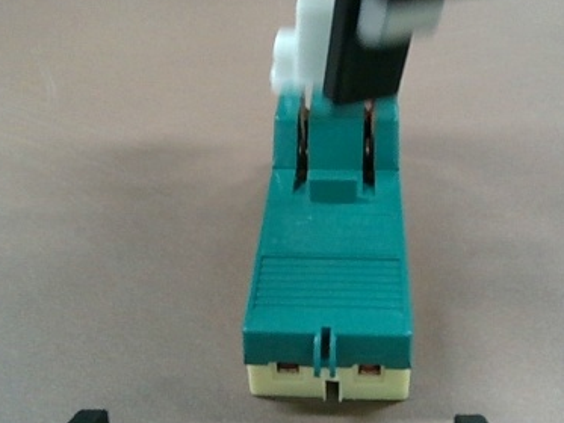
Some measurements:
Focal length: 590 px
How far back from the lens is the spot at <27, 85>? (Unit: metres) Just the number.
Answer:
0.330
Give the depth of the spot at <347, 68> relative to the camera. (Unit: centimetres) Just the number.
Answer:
16.4
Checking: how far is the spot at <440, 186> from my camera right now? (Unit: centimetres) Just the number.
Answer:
23.9
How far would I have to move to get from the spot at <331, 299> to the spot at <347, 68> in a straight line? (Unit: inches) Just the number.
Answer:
2.5
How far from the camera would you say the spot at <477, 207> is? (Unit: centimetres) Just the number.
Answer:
22.6
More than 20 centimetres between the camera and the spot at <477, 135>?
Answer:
Yes.
